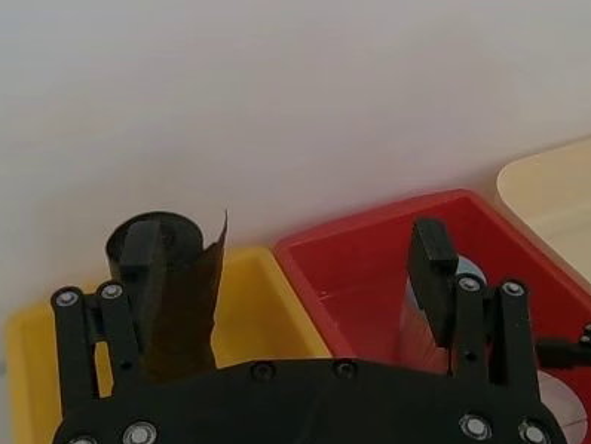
From the camera, how far is the surface at (455, 121)? Tell me briefly.
Answer: Maybe 18.9 inches.
What's the range from the camera to the surface at (34, 64)? Tell me briefly.
Answer: Depth: 12.1 inches.
Guess how far the surface at (63, 83) is from the lens. Tell me briefly.
Answer: Looks like 12.6 inches.
the surface at (333, 2) vs the surface at (254, 269), which is further away
Answer in a sentence.
Answer: The surface at (254, 269) is farther.
Give me the range from the camera to the surface at (135, 66). Tell me briefly.
Answer: About 13.1 inches.
How much is the distance from the surface at (135, 66) to the surface at (63, 83)? Tell me briefly.
Answer: Somewhere around 1.7 inches.
Guess how far the surface at (545, 85) is from the lens. Answer in a sentence.
Answer: It's 19.8 inches away.
